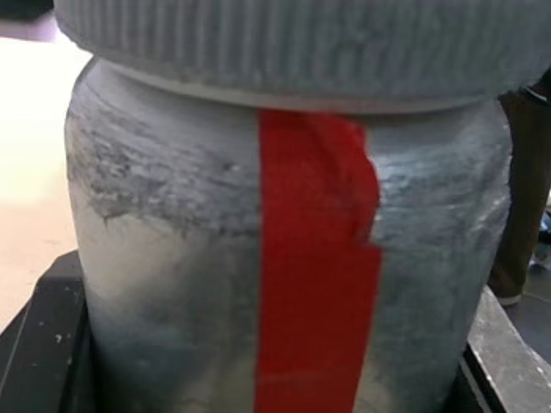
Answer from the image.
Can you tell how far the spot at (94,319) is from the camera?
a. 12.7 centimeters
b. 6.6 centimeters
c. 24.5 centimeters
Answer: b
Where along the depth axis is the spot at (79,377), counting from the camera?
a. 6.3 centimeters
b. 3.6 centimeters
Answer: a
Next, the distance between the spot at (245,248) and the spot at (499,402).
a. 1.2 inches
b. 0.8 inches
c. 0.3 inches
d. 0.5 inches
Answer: a
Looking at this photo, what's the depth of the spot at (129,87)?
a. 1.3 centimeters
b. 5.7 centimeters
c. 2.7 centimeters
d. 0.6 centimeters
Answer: b
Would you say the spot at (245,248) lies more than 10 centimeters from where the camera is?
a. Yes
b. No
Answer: b
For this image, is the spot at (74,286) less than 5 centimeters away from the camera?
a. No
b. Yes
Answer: a
